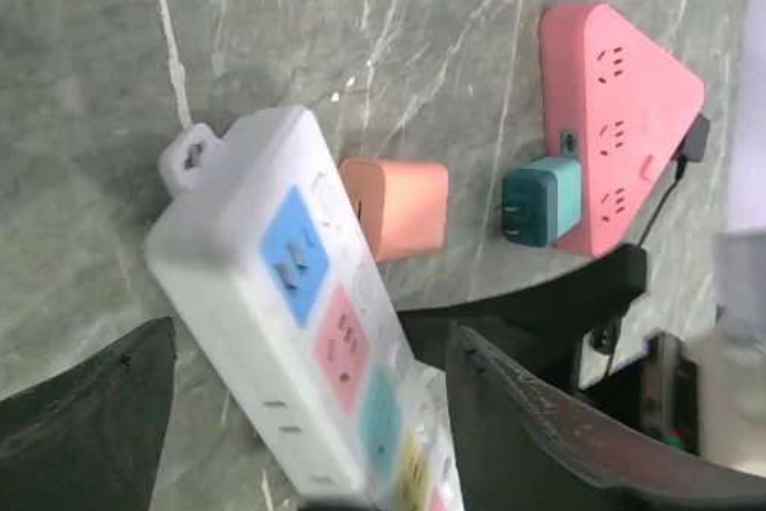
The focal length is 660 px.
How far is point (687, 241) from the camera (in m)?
0.603
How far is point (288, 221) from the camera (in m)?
0.198
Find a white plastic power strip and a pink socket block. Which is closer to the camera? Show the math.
White plastic power strip: pixel (260, 262), depth ≈ 18.3 cm
Pink socket block: pixel (398, 189), depth ≈ 26.3 cm
Depths: 18.3 < 26.3
Closer to the camera: white plastic power strip
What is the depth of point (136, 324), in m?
0.224
